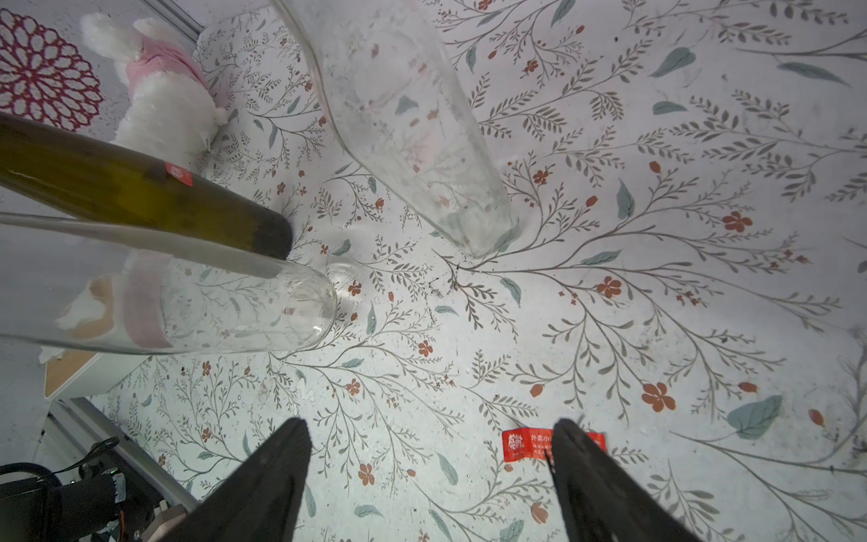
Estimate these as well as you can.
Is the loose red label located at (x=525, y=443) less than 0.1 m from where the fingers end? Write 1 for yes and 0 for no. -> 0
